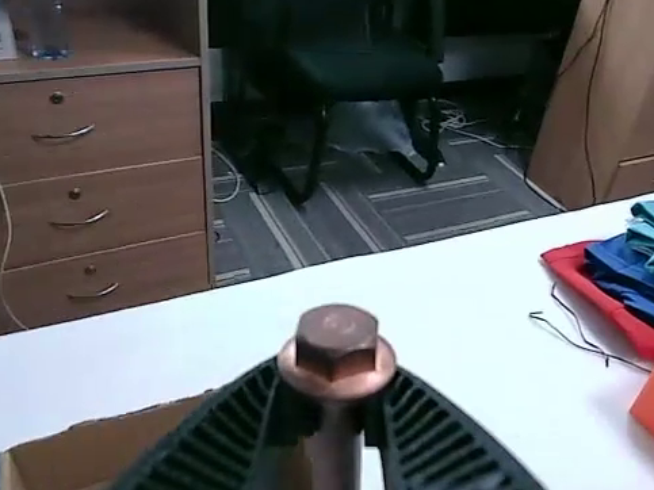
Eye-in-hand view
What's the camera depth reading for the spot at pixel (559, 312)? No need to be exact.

51 centimeters

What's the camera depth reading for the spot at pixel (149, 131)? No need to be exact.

114 centimeters

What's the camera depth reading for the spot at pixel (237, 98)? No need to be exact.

199 centimeters

